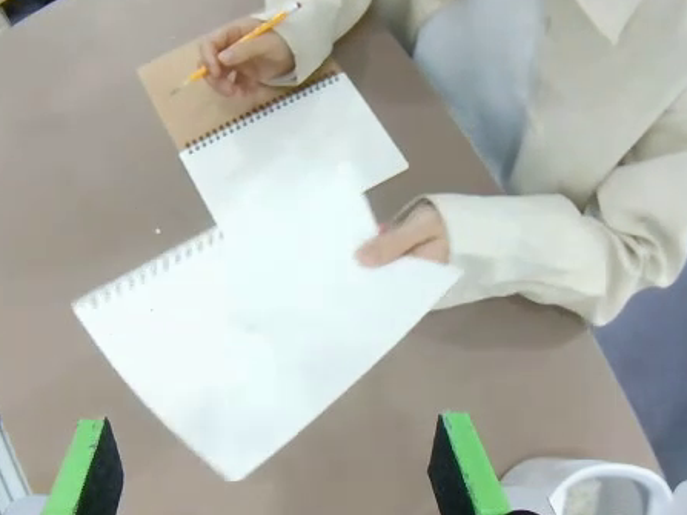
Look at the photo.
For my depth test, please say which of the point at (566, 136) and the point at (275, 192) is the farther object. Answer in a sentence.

The farther one is the point at (275, 192).

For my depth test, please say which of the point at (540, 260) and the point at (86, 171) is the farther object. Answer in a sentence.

The farther one is the point at (86, 171).

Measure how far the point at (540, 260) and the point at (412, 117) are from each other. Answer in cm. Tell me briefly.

approx 23.5 cm

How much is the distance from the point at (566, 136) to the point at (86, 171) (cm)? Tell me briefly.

approx 50.7 cm

